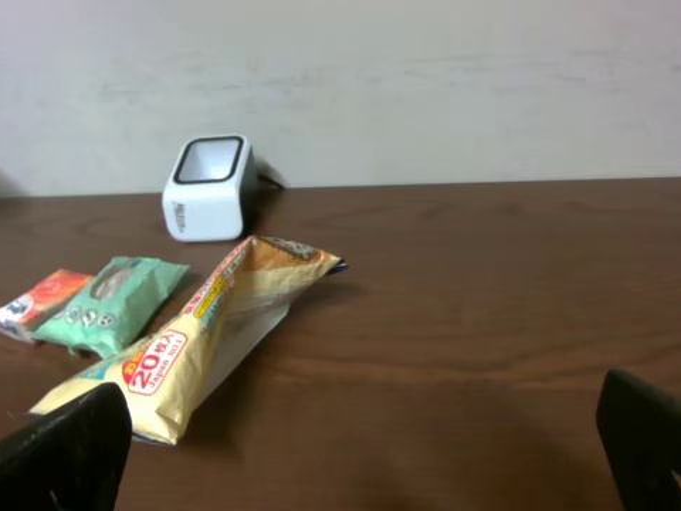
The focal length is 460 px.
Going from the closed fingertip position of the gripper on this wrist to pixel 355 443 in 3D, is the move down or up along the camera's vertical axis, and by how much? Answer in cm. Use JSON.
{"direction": "down", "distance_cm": 8.0}

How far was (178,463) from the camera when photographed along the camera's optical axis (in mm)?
283

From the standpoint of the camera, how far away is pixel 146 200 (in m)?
0.648

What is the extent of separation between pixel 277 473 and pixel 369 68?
45.0cm

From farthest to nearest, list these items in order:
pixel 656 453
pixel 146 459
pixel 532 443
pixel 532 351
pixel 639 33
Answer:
pixel 639 33, pixel 532 351, pixel 146 459, pixel 532 443, pixel 656 453

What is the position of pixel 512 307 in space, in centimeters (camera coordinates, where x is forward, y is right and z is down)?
(37.3, 14.2, 4.2)

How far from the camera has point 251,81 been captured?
57.4cm

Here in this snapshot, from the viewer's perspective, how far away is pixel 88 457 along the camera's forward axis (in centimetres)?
8.0

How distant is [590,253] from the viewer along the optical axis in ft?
1.397

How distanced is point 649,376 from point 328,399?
0.702 feet

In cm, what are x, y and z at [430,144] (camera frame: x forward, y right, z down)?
(58.1, 11.5, -14.2)

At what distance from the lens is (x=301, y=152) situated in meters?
0.612

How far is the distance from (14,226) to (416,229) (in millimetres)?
531

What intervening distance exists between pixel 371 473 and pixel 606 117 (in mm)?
498

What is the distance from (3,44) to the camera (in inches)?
23.47

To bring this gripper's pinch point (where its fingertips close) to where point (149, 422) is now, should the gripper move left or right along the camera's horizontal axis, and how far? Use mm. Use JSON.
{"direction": "left", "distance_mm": 99}

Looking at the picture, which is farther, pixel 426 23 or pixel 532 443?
pixel 426 23

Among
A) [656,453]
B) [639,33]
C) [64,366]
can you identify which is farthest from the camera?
[639,33]

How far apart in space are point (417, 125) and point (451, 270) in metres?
0.228

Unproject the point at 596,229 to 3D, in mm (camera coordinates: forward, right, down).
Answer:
(462, 263, -27)

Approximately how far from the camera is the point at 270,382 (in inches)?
13.08

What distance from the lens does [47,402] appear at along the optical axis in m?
0.287

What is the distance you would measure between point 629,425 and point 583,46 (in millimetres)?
541

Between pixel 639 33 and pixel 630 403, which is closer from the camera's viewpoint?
pixel 630 403

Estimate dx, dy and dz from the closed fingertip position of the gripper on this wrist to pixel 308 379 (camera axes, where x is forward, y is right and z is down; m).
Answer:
(0.236, -0.025, 0.054)

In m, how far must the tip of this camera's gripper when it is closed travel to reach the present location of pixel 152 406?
0.179

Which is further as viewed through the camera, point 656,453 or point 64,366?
point 64,366
